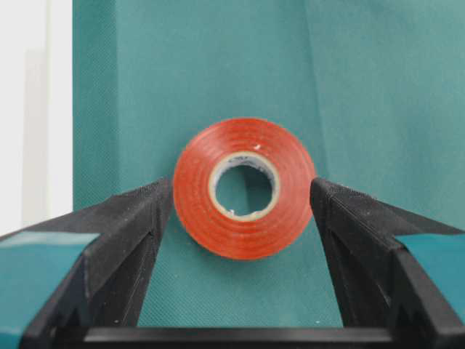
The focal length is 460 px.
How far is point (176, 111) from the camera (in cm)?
26.4
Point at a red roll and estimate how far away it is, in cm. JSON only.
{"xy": [257, 143], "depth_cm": 24.0}
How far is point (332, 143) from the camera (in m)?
0.259
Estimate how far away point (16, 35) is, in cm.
27.4
